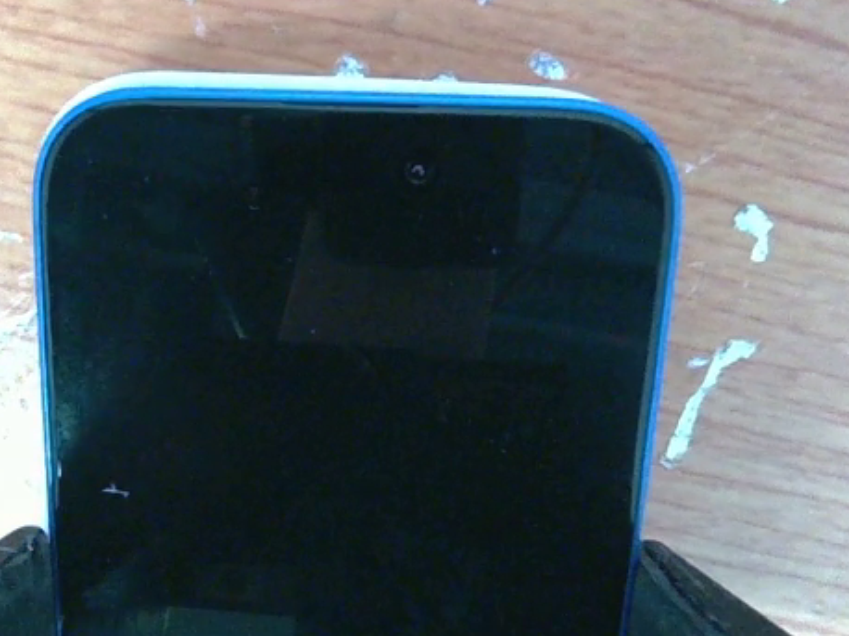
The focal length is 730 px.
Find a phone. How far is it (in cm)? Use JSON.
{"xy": [356, 312], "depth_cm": 8.2}
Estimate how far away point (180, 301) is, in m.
0.083
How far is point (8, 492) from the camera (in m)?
0.109
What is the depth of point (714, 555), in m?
0.106
